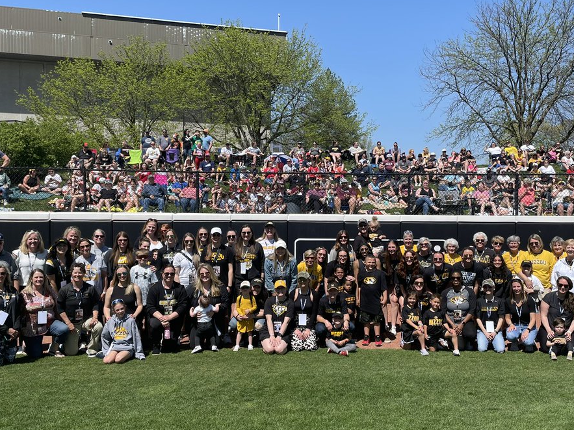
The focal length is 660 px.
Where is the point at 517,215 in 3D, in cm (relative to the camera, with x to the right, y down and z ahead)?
(491, 1, 1397)

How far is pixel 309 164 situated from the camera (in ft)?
61.0

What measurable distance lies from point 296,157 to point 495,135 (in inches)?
619

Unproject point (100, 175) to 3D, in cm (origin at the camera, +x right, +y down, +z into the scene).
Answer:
(-400, -85, 1431)

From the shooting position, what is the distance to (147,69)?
115 feet

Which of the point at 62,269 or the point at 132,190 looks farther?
the point at 132,190

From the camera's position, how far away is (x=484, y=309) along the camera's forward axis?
9.40 meters

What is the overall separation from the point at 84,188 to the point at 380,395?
8907 mm

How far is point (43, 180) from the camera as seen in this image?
45.3 feet

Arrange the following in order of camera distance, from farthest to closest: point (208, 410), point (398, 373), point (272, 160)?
point (272, 160) → point (398, 373) → point (208, 410)

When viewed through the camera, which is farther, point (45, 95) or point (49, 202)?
point (45, 95)

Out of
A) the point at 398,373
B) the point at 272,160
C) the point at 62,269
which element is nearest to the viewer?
the point at 398,373

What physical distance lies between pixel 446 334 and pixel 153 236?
4.78m

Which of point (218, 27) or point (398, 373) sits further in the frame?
point (218, 27)

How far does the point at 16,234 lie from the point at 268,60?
76.8 ft

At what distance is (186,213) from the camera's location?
1384 cm

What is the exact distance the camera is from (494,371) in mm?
8118

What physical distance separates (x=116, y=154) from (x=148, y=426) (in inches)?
659

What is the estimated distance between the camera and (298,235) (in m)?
13.9

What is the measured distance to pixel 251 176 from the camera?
14.4 metres

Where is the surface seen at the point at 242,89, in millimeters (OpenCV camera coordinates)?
(-2354, -6616, 35078)

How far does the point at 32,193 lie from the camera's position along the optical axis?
13599mm

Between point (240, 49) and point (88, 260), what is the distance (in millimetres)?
26458
